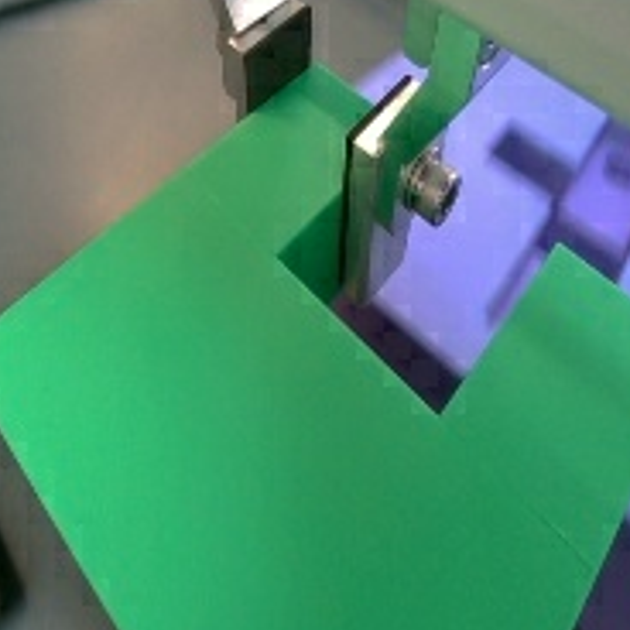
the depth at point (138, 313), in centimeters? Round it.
10 cm from the camera.
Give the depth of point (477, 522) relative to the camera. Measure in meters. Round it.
Around 0.09 m.
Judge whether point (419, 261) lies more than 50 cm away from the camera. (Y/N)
N.
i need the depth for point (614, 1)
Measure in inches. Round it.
Somewhere near 2 in.
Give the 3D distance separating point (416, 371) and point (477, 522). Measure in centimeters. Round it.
I get 10 cm.
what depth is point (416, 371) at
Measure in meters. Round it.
It's roughly 0.19 m from the lens.
